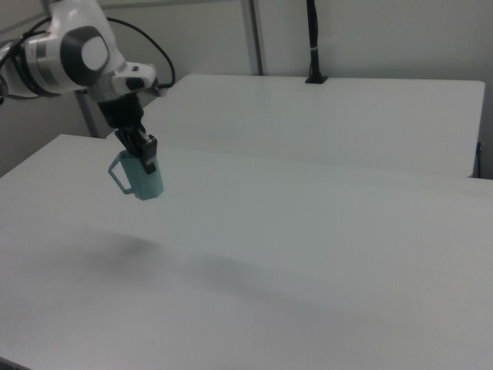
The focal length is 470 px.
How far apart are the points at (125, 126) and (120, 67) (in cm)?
12.4
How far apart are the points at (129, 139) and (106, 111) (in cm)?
7.2
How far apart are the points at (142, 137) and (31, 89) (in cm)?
21.8
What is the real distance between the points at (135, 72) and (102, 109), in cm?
9.6
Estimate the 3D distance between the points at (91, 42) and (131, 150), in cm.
27.5
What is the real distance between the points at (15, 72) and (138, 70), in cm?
20.9
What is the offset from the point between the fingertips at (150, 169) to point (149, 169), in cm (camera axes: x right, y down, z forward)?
0.0, -0.1, -1.6
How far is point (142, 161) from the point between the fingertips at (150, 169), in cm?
3.4
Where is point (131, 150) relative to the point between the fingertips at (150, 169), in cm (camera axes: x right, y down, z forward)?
-3.7, -4.0, -1.7
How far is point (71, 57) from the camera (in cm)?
72.7
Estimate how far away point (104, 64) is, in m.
0.782
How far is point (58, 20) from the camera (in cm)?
75.9
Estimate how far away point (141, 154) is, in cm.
95.2
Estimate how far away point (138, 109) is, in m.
0.903
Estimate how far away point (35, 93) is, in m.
0.779
